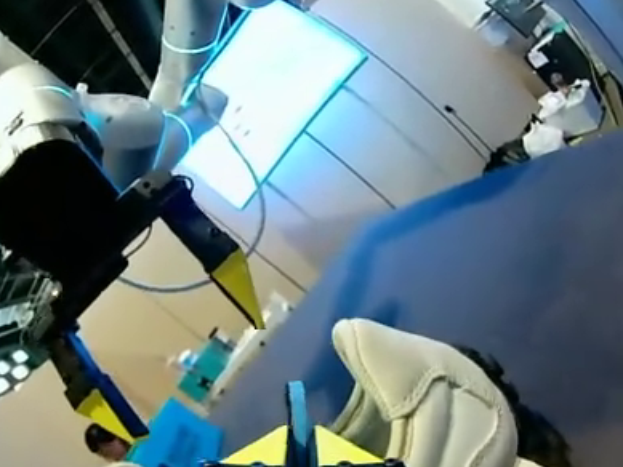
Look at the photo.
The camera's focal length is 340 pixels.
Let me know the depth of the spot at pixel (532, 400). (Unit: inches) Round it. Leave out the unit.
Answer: 6
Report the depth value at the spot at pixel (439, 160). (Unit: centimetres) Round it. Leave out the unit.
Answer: 225
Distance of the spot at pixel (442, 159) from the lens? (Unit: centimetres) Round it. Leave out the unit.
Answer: 225
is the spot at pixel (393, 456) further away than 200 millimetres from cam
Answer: No
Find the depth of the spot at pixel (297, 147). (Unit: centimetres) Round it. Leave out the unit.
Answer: 218
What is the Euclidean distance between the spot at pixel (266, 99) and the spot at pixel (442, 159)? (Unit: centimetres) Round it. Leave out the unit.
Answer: 131
